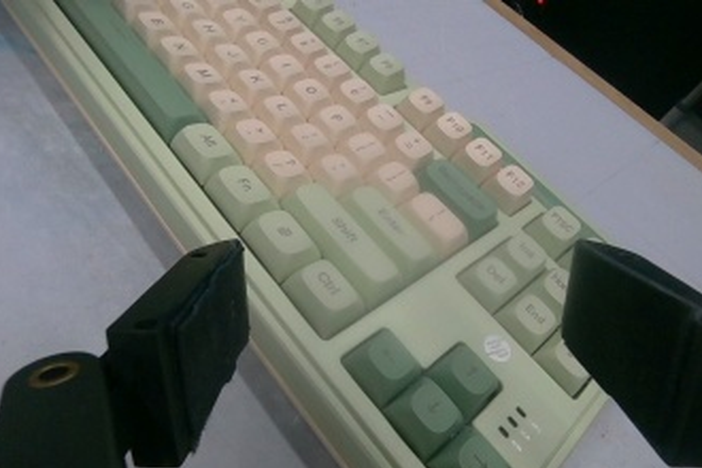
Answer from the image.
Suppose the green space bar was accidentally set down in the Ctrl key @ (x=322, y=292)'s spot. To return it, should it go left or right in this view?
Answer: left
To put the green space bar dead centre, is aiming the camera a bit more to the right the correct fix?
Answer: no
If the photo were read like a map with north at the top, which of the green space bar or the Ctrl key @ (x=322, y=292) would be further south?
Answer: the Ctrl key
